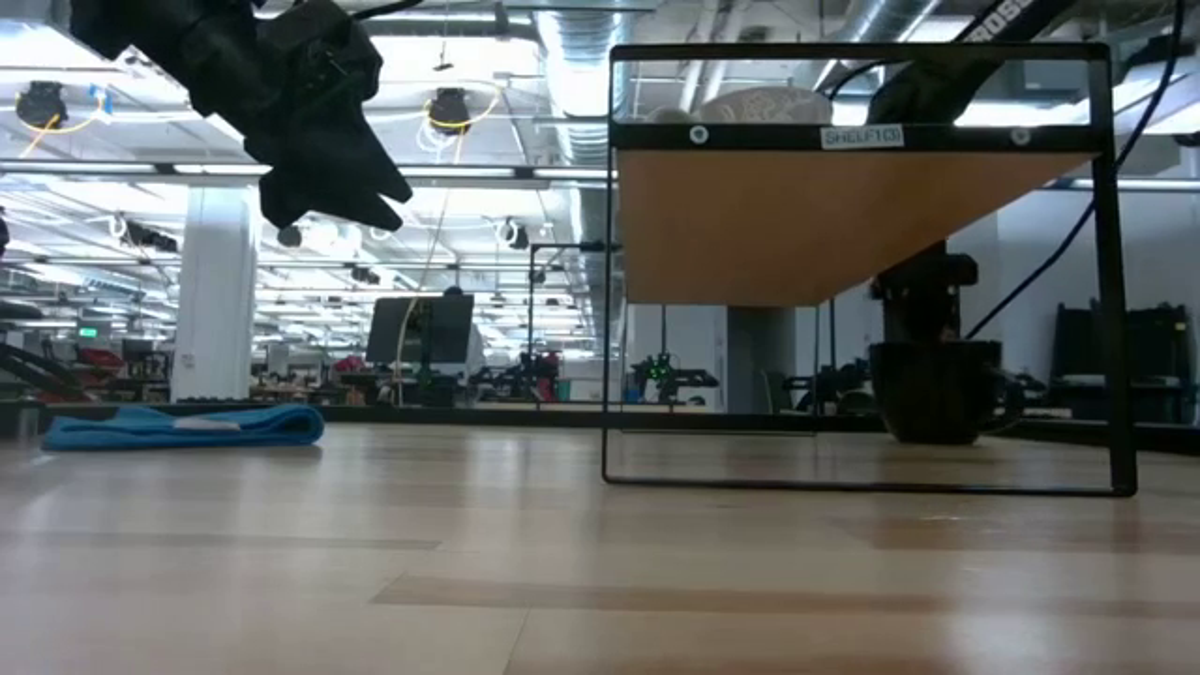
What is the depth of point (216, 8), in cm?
37.5
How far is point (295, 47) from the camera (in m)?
0.316
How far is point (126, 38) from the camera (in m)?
0.378
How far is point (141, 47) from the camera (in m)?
0.375
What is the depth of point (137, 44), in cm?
37.4
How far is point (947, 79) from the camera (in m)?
0.558
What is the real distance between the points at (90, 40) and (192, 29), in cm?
6.7
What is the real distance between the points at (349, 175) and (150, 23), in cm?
14.1
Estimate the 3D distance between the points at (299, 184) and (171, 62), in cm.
9.5
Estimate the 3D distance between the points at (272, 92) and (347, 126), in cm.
5.4
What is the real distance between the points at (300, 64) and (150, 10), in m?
0.104
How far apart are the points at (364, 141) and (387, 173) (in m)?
0.023
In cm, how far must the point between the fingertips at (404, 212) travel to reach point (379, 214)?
2.3
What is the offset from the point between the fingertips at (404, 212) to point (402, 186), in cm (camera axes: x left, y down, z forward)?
-0.5, -1.3, -2.0
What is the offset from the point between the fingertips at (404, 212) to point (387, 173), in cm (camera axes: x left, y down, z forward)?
0.3, -2.0, -2.5
